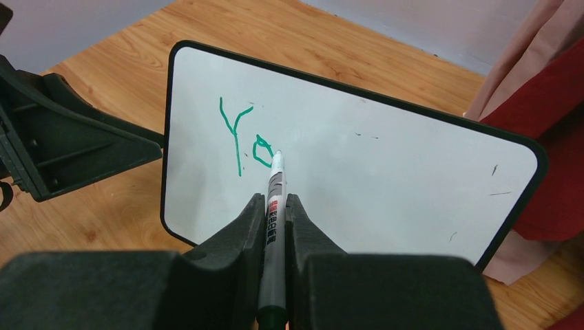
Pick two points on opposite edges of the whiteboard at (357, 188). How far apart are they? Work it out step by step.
Physical span ≈ 29.8 cm
Edges: (165, 135), (507, 230)
Span in the image = sqrt((507 - 165)^2 + (230 - 135)^2) = 355 px
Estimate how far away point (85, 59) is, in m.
0.544
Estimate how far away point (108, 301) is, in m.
0.031
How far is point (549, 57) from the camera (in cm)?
24.2
